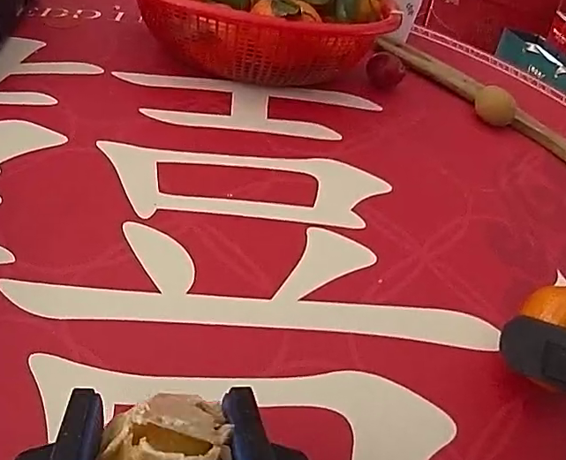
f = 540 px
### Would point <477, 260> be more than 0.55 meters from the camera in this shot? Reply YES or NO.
NO.

